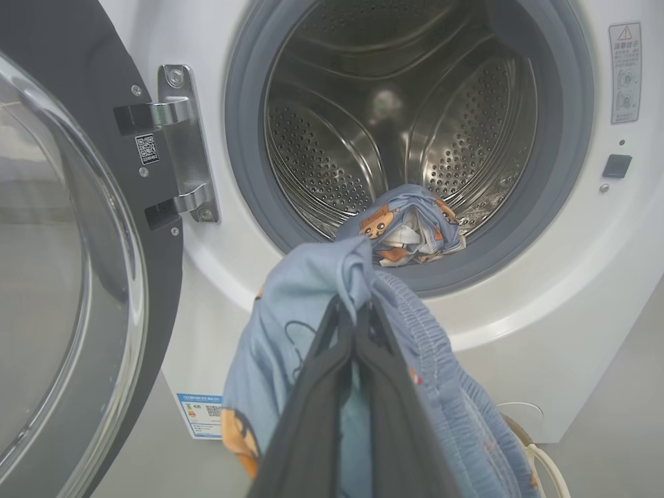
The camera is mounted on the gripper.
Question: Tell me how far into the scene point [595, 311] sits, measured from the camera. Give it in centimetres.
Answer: 36 cm

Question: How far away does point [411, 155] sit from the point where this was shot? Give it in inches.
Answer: 26 in

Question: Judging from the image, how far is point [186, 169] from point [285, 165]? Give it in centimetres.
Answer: 38 cm

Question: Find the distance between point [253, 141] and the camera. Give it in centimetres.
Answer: 33 cm

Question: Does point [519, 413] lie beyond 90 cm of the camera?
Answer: no

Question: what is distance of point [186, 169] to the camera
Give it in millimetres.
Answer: 332 mm

